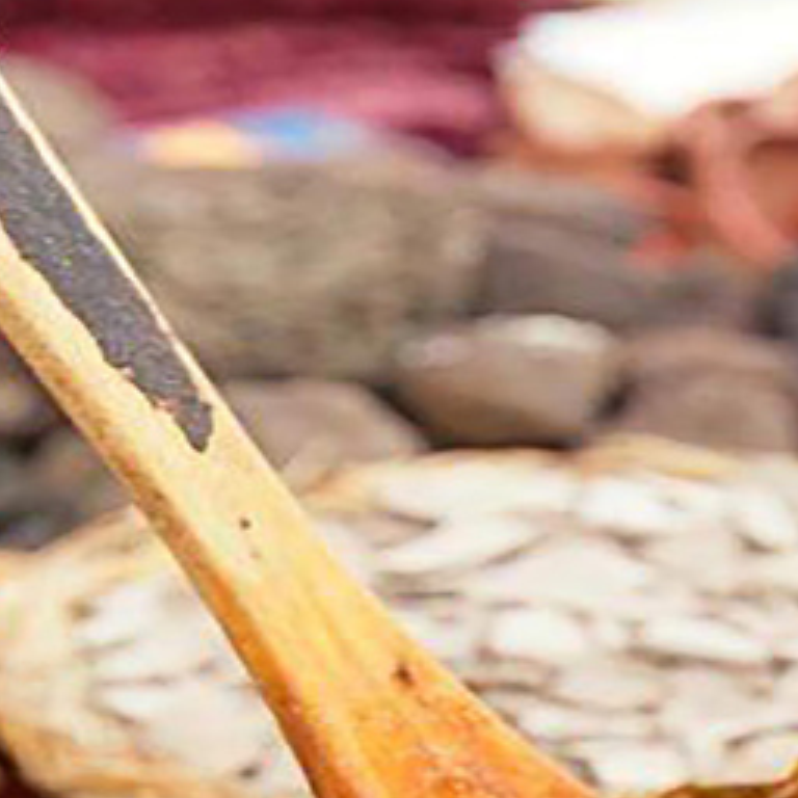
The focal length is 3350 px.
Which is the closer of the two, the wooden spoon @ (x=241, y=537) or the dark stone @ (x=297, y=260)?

the wooden spoon

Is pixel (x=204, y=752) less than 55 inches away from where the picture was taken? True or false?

true

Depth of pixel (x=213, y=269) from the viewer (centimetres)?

around 96.8 centimetres

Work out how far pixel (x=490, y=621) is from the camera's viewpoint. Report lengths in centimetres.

around 76.6 centimetres

